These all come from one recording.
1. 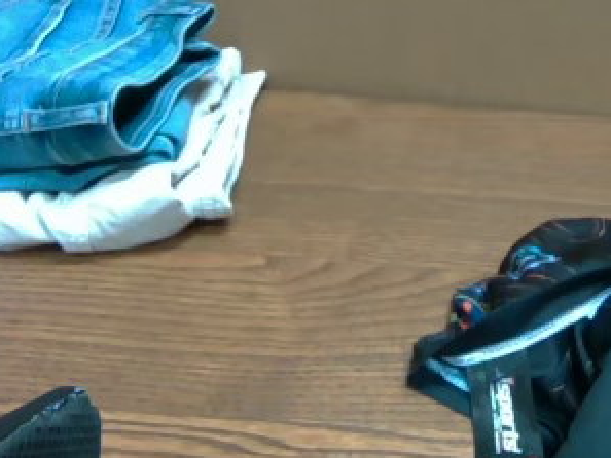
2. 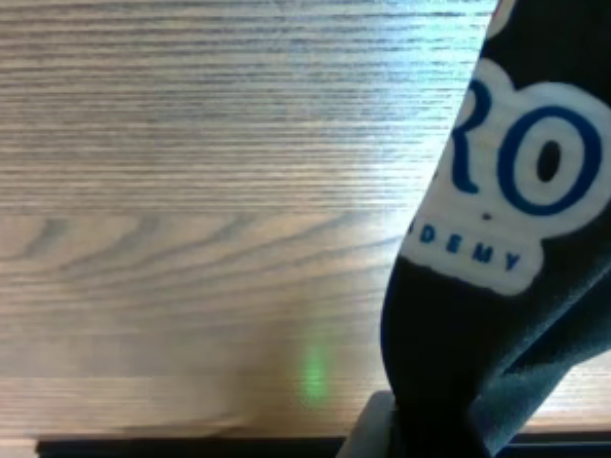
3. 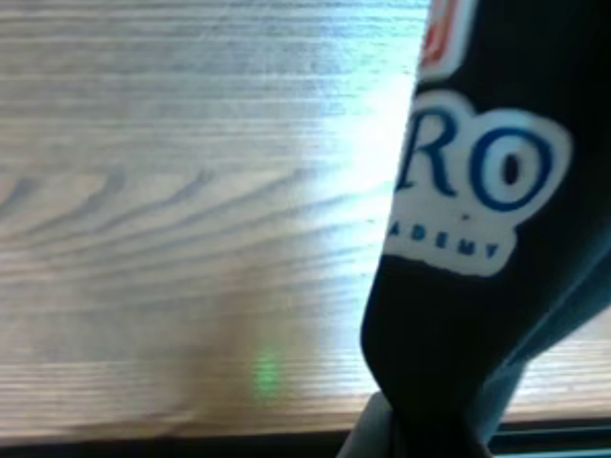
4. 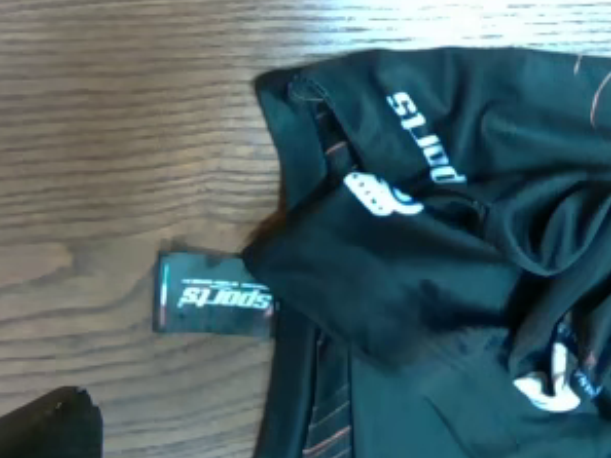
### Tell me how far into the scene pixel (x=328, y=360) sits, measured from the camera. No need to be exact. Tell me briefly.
Approximately 26cm.

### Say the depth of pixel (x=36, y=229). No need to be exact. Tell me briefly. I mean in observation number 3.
That's 27cm.

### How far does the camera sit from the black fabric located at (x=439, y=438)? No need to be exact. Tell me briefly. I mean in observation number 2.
The depth is 8cm.

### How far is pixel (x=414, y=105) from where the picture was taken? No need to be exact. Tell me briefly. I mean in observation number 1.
Estimated at 60cm.

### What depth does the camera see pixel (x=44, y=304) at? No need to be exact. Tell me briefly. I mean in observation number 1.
It's 38cm away.

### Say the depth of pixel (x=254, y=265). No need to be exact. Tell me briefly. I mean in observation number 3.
Pixel (x=254, y=265) sits about 28cm away.

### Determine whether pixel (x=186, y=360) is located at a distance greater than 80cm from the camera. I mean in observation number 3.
no

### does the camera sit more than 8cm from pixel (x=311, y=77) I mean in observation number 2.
yes

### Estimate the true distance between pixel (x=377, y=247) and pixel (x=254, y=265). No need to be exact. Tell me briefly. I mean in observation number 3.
That's roughly 5cm.

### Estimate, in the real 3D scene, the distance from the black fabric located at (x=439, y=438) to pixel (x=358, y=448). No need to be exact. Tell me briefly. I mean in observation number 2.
~1cm

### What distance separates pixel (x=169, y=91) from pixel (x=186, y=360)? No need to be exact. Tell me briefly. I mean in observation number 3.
About 16cm apart.

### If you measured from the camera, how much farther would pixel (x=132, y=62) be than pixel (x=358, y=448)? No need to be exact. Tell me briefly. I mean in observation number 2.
Pixel (x=132, y=62) is farther by 9cm.

